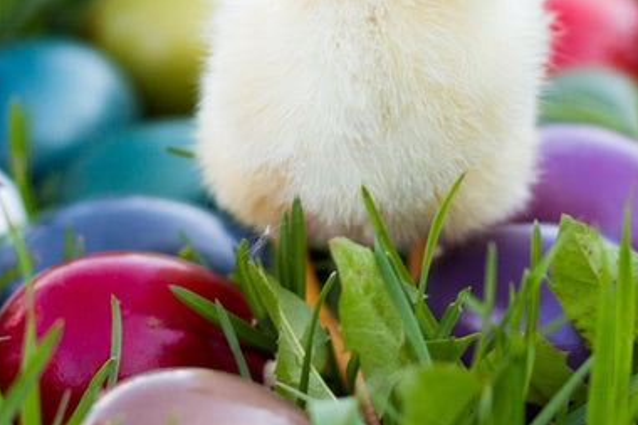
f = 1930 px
Measure how far the blue egg at pixel x=106, y=236 and the teal egg at pixel x=44, y=101 are from each other.
A: 5 centimetres B: 8 centimetres
=> B
what is distance between the red egg at pixel x=93, y=320 and the purple egg at pixel x=192, y=420
A: 5 centimetres B: 21 centimetres C: 10 centimetres
=> A
